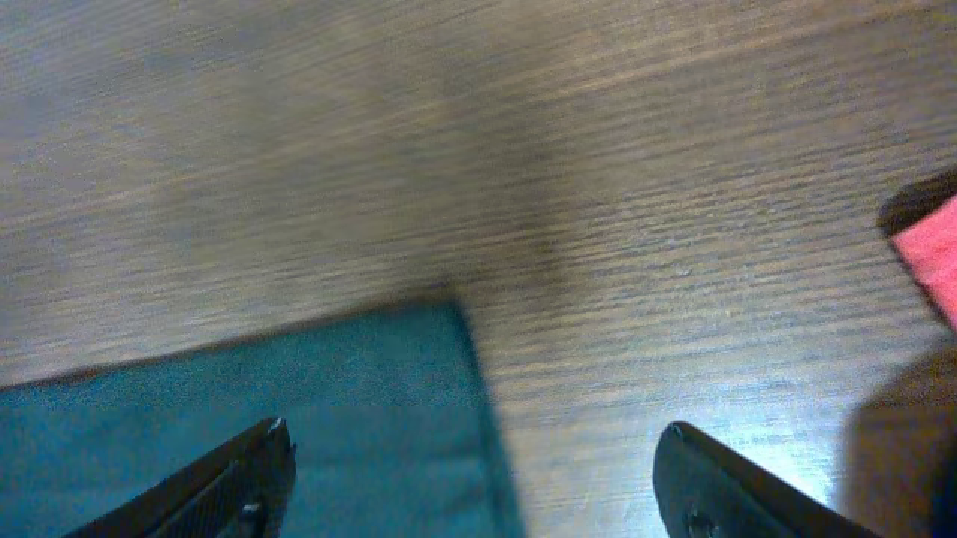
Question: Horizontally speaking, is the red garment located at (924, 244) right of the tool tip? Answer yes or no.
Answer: yes

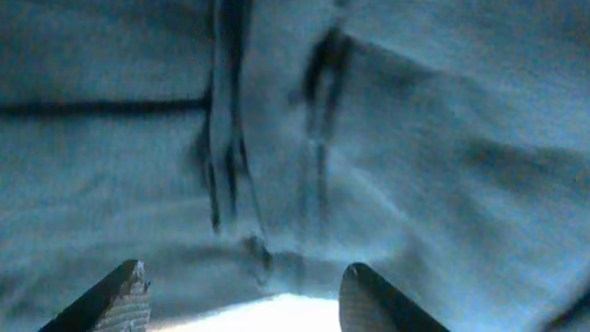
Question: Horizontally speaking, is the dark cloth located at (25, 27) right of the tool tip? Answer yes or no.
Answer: no

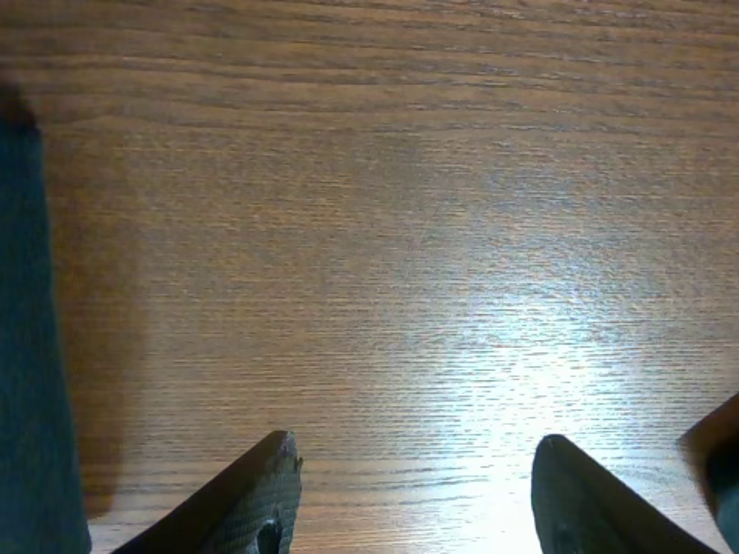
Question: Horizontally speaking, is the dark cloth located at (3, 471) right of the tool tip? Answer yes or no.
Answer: no

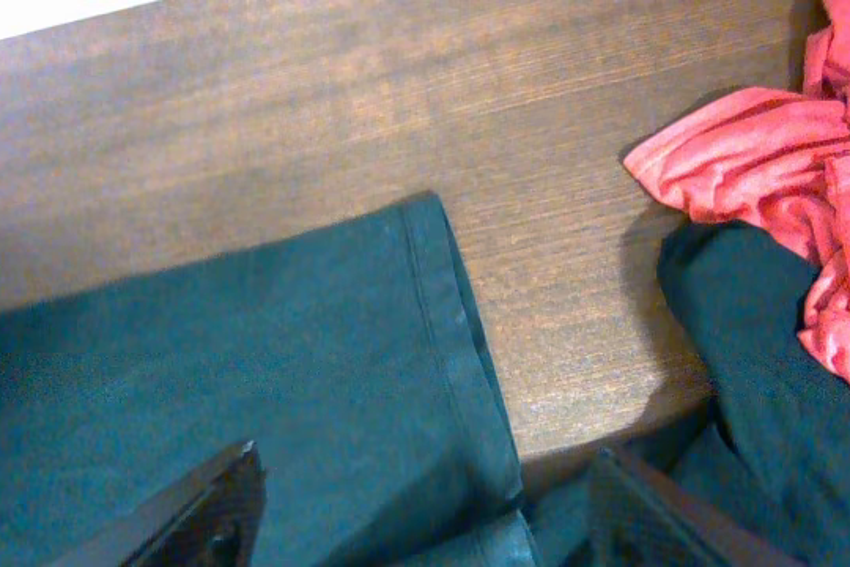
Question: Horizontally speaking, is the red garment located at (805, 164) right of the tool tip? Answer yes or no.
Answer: yes

